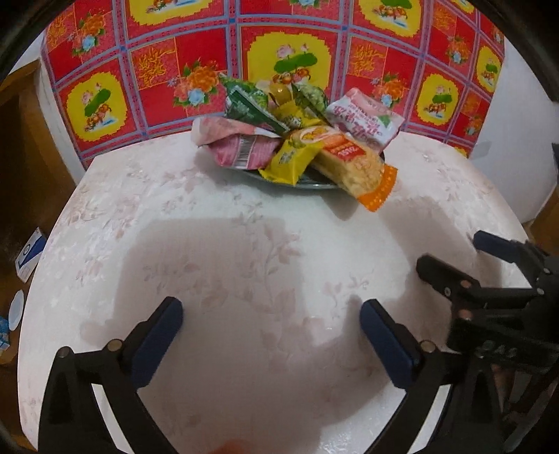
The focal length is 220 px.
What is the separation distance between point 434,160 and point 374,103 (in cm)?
14.1

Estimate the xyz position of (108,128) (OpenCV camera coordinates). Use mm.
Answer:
(-256, -173, 231)

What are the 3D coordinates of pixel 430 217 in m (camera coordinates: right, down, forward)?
(0.152, -0.020, 0.161)

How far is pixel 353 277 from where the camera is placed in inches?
5.00

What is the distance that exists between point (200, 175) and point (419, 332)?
218 millimetres

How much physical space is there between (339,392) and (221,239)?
0.120m

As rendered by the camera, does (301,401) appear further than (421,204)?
No

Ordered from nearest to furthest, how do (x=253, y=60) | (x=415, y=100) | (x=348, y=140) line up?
(x=348, y=140) < (x=253, y=60) < (x=415, y=100)

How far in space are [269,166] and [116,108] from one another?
0.275 metres

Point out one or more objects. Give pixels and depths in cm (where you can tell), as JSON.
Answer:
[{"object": "tabletop", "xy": [245, 244], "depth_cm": 14.1}, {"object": "brown wooden shelf", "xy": [21, 175]}, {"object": "red-and-yellow flower-patterned sheet", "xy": [287, 45]}, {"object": "yellow packet", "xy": [290, 159], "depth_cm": 13.9}, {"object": "shallow dark dish", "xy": [314, 183], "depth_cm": 15.0}]

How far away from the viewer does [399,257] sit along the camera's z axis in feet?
0.443

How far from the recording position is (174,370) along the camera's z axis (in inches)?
3.57

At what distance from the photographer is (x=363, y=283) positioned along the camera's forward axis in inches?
4.87

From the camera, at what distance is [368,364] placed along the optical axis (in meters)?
0.093

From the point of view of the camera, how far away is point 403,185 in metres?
0.187

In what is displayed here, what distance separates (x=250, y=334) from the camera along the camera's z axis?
106mm

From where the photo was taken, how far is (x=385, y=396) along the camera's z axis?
8.0 centimetres

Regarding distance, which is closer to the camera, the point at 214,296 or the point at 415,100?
the point at 214,296
